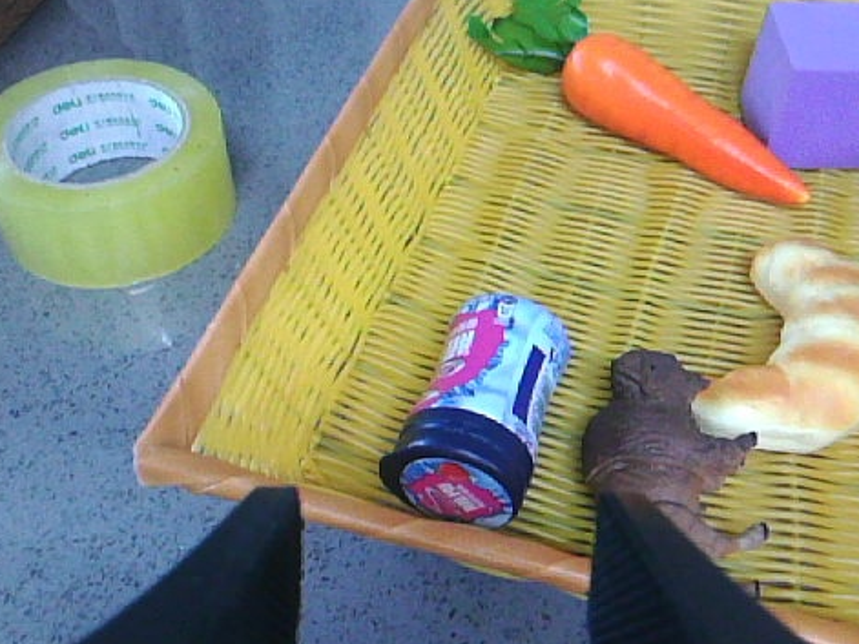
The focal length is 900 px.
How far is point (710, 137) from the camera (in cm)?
44.2
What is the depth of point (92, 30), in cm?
53.4
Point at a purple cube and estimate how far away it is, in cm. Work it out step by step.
Pixel: (838, 70)
Endpoints: (833, 2), (833, 166)
Span in the image = 166 - 2 = 164 px
Physical span ≈ 8.0 cm
Distance = focal length * physical span / span in the image = 900 * 8.0 / 164 = 43.9 cm
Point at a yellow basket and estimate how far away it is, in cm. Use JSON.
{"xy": [456, 183], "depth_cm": 44.3}
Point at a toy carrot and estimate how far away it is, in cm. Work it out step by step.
Pixel: (613, 83)
Endpoints: (512, 5), (792, 203)
Span in the image = sqrt((792 - 512)^2 + (203 - 5)^2) = 343 px
Physical span ≈ 17.9 cm
Distance = focal length * physical span / span in the image = 900 * 17.9 / 343 = 47.0 cm
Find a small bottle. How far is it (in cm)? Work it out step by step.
Pixel: (460, 466)
Endpoints: (433, 383), (536, 435)
Span in the image = sqrt((536 - 433)^2 + (435 - 383)^2) = 115 px
Physical span ≈ 4.0 cm
Distance = focal length * physical span / span in the image = 900 * 4.0 / 115 = 31.3 cm
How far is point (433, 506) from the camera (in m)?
0.307
